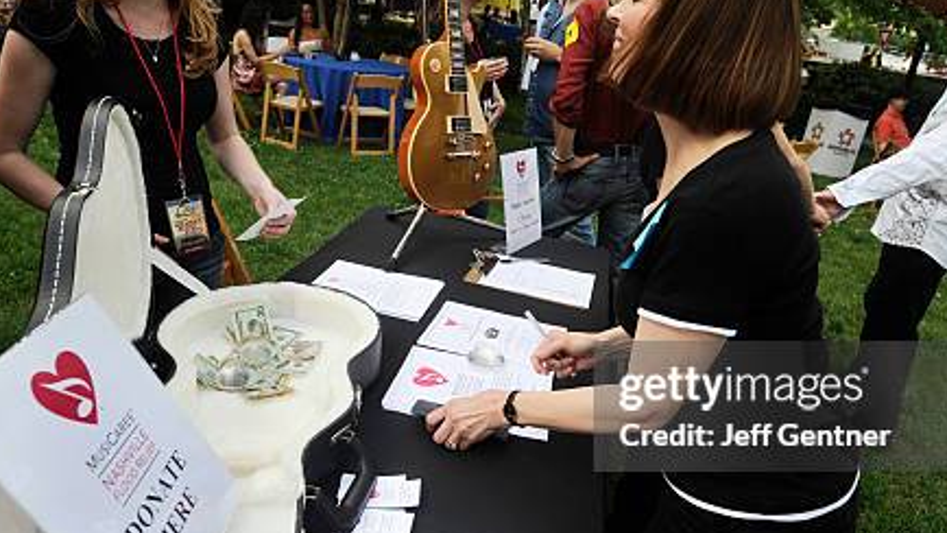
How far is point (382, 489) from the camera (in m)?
1.263
